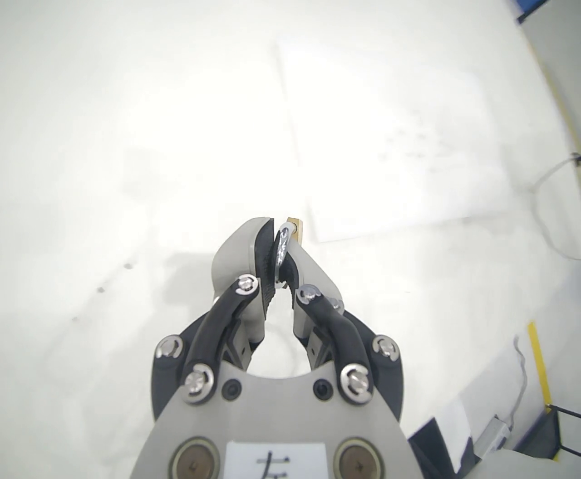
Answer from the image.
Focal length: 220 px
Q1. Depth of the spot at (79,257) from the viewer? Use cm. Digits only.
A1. 14.5

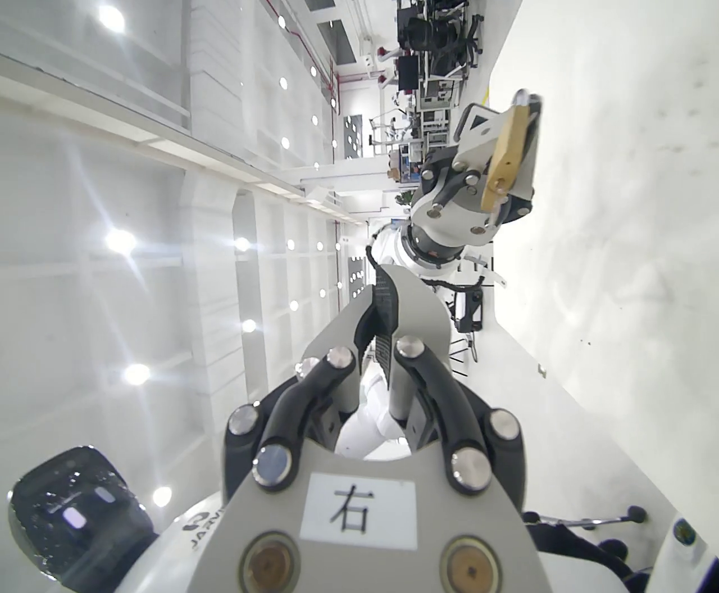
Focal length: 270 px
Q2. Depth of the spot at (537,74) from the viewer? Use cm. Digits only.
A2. 37.3

